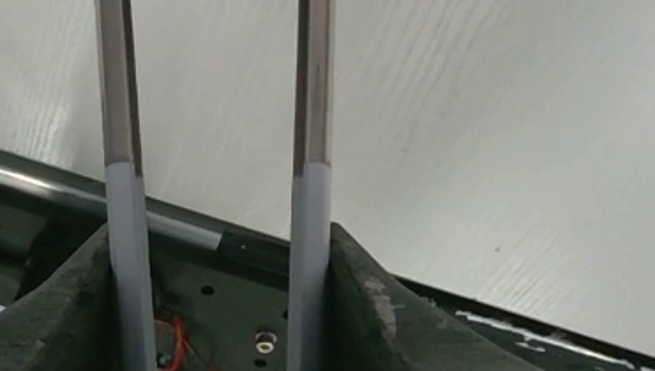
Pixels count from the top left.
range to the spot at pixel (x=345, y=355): 11 centimeters.
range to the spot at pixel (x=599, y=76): 29 centimeters.
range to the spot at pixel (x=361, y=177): 32 centimeters.
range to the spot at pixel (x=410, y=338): 9 centimeters.
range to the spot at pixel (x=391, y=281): 11 centimeters.
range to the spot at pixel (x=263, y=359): 38 centimeters.
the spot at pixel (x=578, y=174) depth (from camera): 32 centimeters.
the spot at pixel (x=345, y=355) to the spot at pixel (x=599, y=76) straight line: 21 centimeters.
